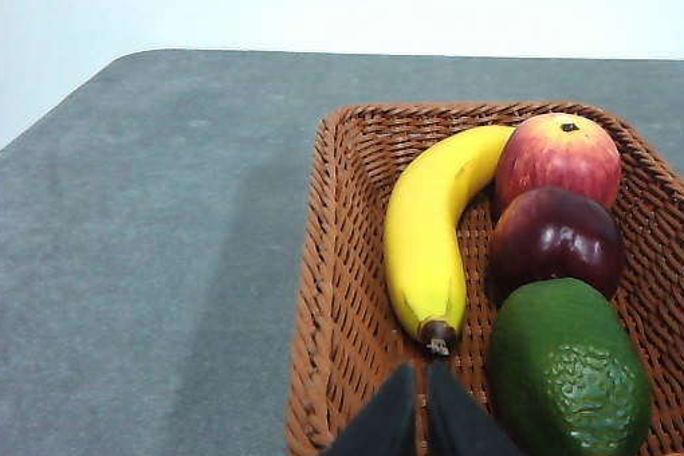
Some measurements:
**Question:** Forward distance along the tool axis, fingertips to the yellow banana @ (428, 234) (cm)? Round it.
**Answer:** approx. 17 centimetres

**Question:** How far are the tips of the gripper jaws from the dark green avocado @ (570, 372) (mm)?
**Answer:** approx. 102 millimetres

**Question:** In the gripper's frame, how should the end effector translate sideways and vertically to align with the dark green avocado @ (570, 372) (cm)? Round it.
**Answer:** right: 5 centimetres; down: 5 centimetres

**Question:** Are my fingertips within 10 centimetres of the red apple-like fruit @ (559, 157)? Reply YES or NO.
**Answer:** NO

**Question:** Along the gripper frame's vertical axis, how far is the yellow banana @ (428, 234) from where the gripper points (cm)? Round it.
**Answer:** down: 3 centimetres

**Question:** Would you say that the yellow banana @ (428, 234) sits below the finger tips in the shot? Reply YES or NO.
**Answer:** NO

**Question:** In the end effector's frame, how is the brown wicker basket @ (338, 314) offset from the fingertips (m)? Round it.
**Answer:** left: 0.03 metres; down: 0.04 metres; forward: 0.10 metres

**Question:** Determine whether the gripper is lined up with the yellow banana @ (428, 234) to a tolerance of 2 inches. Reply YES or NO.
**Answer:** YES

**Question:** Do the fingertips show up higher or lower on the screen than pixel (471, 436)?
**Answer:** higher

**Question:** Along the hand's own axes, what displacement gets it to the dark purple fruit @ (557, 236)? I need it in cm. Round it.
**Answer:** right: 6 centimetres; down: 3 centimetres; forward: 15 centimetres

